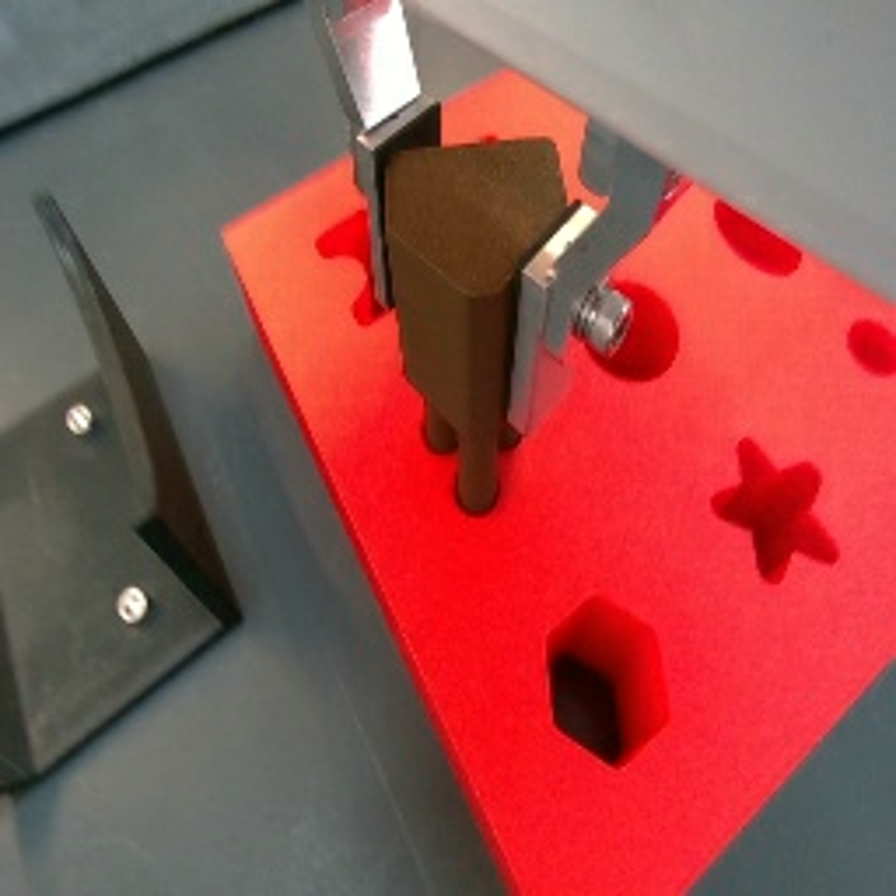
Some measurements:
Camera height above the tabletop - 20.4 cm
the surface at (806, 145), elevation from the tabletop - 16.4 cm
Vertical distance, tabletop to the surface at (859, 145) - 16.6 cm
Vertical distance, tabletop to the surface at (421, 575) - 4.7 cm
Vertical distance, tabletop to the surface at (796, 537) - 4.2 cm
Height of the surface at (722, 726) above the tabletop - 4.8 cm
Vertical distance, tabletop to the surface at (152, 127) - 0.0 cm
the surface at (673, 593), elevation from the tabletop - 4.8 cm
